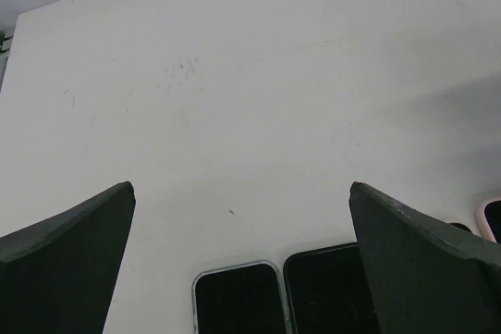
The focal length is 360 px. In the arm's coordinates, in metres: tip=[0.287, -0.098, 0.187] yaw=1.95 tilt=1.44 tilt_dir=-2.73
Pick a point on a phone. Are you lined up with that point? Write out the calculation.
Phone: at (239, 319)
Spot straight below the gripper: (291, 276)
Gap right in the image ≈ -0.042 m
Gap up in the image ≈ -0.031 m
Image right, in the arm's axes = (cos(yaw), sin(yaw)) = (cos(1.95), sin(1.95)) = (-0.370, 0.929)
Image up, in the arm's axes = (-sin(yaw), cos(yaw)) = (-0.929, -0.370)
Move = gap right × image right + gap up × image up = -0.042 × (-0.370, 0.929) + (-0.031) × (-0.929, -0.370) = (0.044, -0.028) m
Target = tip + move = (0.287, -0.098) + (0.044, -0.028) = (0.331, -0.126) m
Length of the move = √(0.044² + (-0.028)²) = 0.052 m
Lined up (within 0.02 m)? 0.052 ≥ 0.02, so no
